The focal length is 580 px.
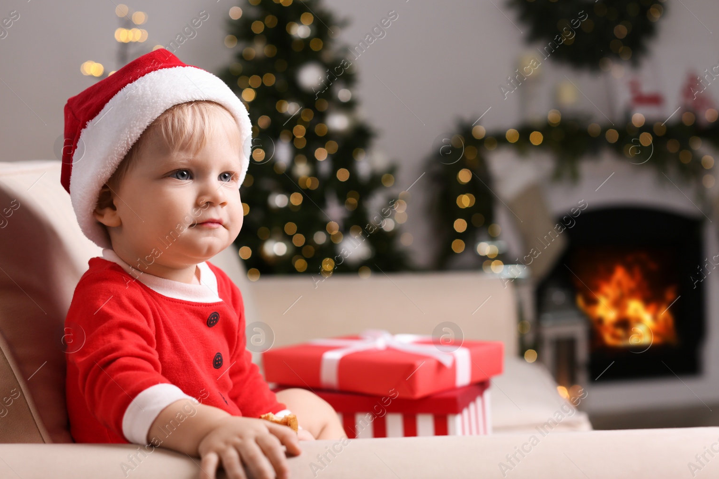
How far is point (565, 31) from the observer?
130 inches

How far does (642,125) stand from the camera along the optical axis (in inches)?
119

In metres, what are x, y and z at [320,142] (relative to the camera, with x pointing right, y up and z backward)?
(-0.17, 0.43, -2.56)

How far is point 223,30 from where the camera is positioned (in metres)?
3.04

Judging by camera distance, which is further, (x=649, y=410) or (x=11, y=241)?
(x=649, y=410)

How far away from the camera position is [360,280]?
1.70 metres

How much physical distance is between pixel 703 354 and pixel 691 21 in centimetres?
194

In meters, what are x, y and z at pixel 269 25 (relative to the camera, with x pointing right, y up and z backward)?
(-0.39, 0.93, -2.52)

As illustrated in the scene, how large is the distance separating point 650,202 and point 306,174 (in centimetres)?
196

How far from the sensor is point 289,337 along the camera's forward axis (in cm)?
159

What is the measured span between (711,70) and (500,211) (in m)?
1.54

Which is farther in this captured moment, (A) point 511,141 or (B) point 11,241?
(A) point 511,141

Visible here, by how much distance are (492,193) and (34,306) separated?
258 cm

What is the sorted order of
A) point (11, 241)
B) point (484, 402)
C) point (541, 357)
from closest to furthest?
point (11, 241) < point (484, 402) < point (541, 357)

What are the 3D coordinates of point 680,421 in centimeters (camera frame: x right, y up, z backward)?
(156, -88, -283)

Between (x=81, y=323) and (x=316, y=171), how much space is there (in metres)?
1.97

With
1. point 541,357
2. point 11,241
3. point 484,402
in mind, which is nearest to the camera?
point 11,241

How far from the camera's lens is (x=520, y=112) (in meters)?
3.30

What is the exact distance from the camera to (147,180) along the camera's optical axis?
656mm

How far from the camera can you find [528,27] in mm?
3354

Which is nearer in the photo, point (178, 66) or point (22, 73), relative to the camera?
point (178, 66)

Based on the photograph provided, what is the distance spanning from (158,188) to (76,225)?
33cm

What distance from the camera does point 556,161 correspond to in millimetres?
3029
